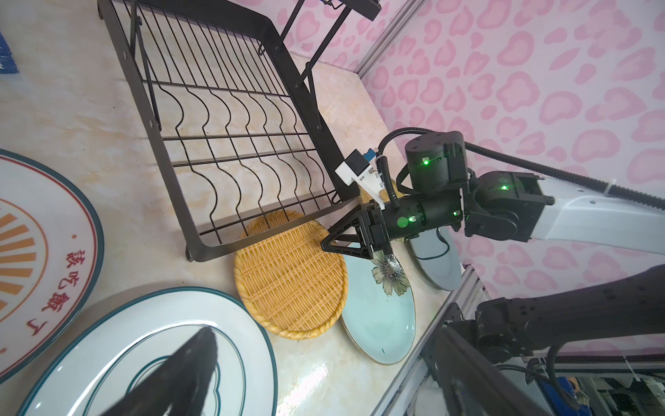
Measured sideways from the fingers, the position of the dish rack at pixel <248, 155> is 12.3 cm to the left.
The side offset from the fingertips to the yellow woven plate at pixel <292, 279> works out to 4.2 cm to the left.
Aiming the tool tip at the cream plate at pixel <123, 347> without moving forward requires 18.5 cm to the left and 11.9 cm down.
To be level with the yellow woven plate at pixel <292, 279>, the gripper must still advance 19.7 cm.
